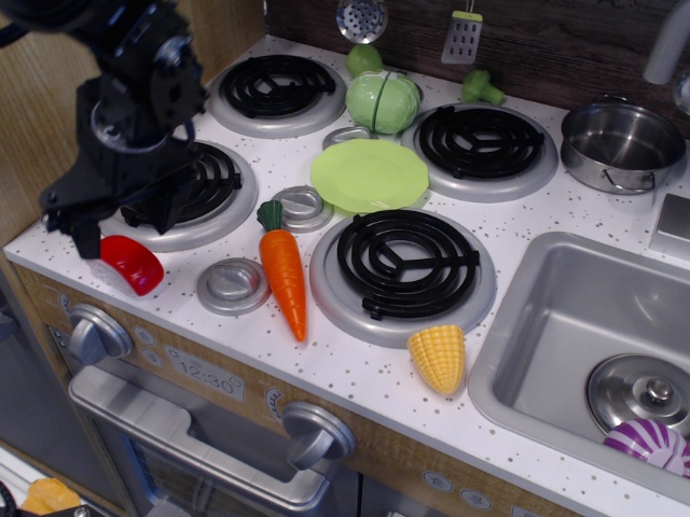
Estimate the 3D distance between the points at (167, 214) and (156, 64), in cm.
15.7
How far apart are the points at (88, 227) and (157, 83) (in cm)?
12.1
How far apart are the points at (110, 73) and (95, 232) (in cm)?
10.9
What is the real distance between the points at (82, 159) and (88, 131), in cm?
2.3
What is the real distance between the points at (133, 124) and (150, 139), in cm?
1.9
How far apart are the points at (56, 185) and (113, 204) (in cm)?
3.8
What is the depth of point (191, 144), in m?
0.415
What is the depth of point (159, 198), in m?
0.434
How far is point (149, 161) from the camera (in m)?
0.373
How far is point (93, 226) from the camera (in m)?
0.386
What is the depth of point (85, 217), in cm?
38.1
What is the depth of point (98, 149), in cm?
36.7
